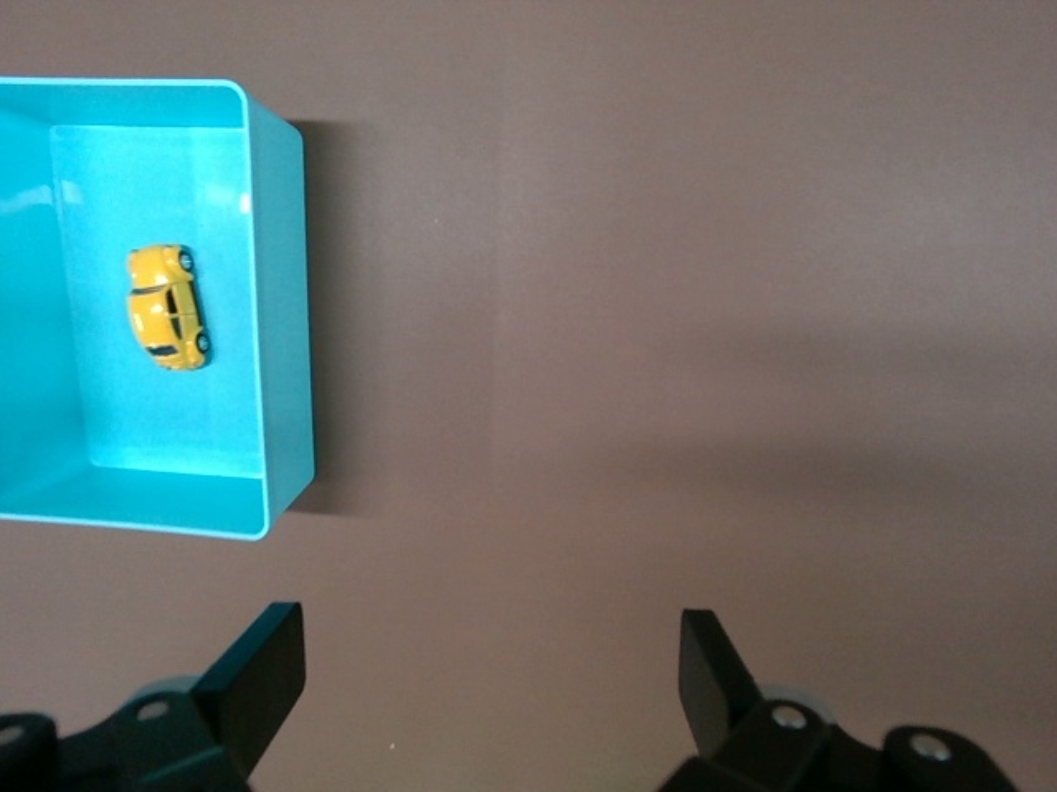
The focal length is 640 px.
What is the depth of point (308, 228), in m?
0.526
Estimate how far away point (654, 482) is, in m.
0.541
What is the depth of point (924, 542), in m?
0.528
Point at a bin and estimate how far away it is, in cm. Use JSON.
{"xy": [283, 330], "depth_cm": 49.3}
